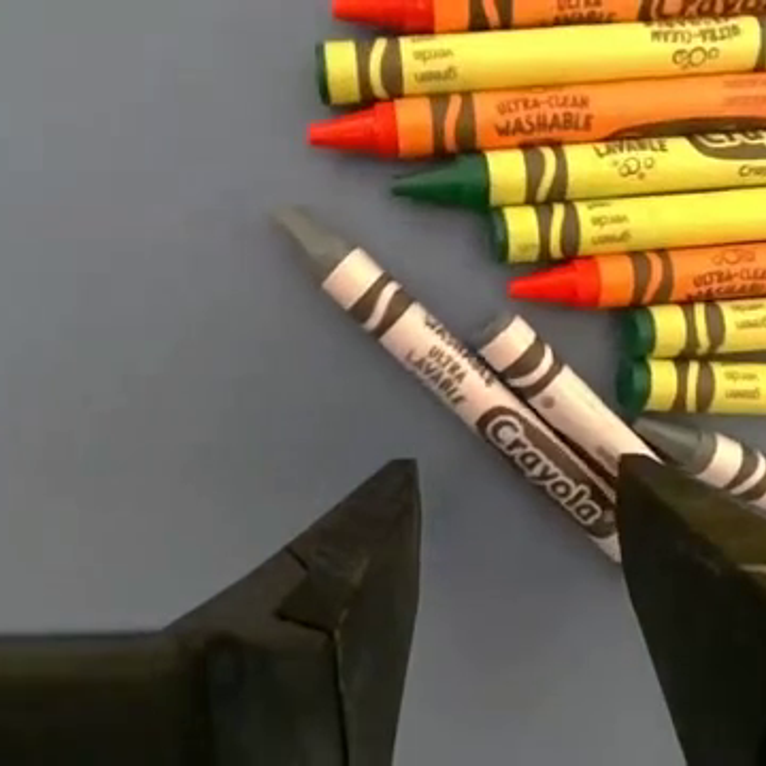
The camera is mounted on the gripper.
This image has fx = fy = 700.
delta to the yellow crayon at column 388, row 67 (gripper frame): Left: 0.8 inches, up: 2.5 inches, forward: 0.5 inches.
